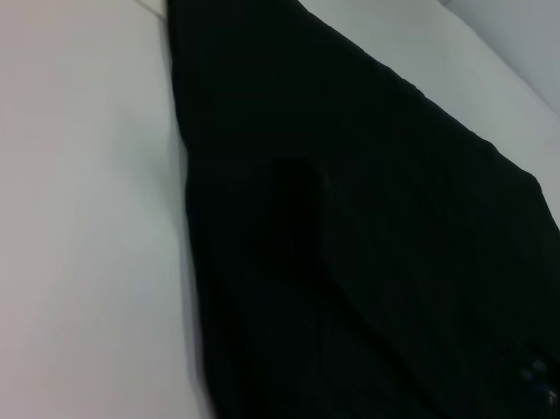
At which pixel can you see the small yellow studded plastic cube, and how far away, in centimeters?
not found
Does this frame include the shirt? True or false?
true
